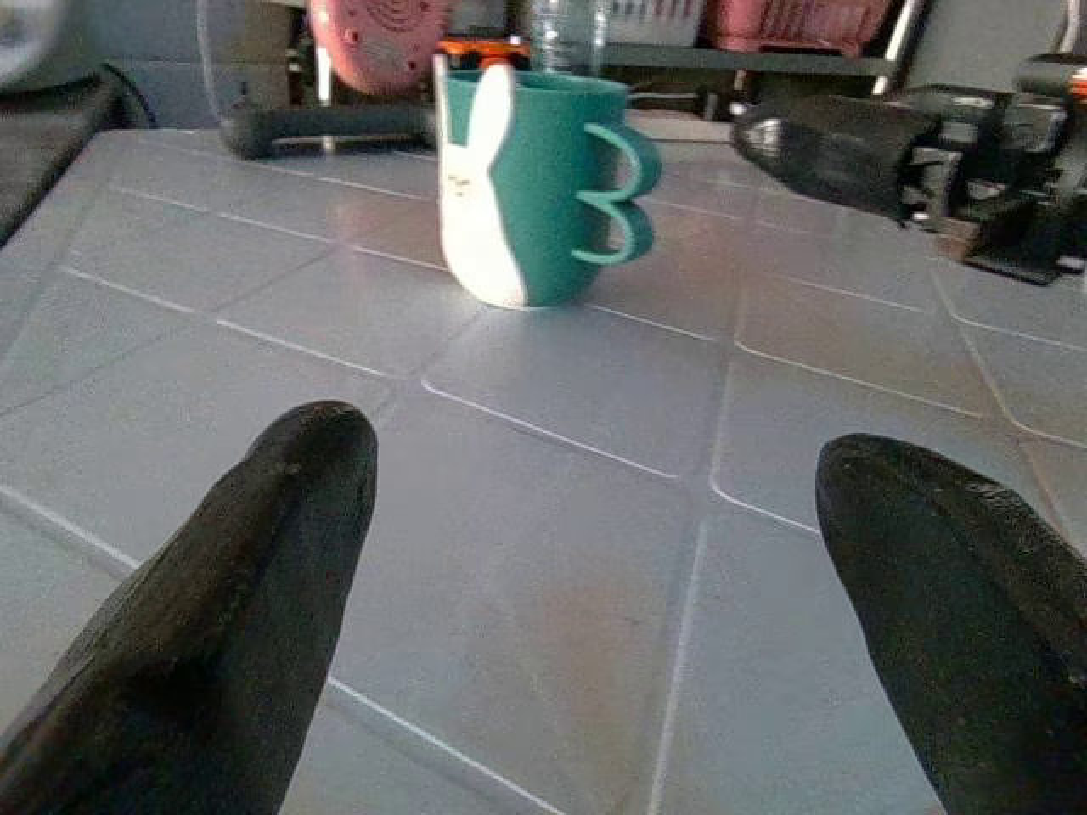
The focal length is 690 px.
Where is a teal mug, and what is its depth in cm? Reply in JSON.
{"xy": [530, 143], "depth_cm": 27.4}
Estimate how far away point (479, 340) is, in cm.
29.6
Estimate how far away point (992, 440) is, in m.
0.263
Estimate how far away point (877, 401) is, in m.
0.280
